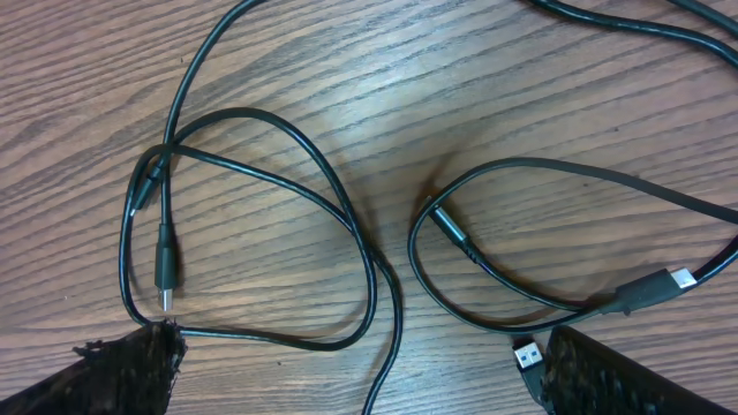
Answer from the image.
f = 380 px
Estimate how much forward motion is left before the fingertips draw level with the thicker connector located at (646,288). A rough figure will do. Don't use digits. Three inches.
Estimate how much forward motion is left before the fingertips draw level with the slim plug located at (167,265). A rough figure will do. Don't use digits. Four inches.
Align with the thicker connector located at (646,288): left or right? Right.
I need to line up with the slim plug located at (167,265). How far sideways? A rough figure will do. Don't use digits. Four inches to the left.
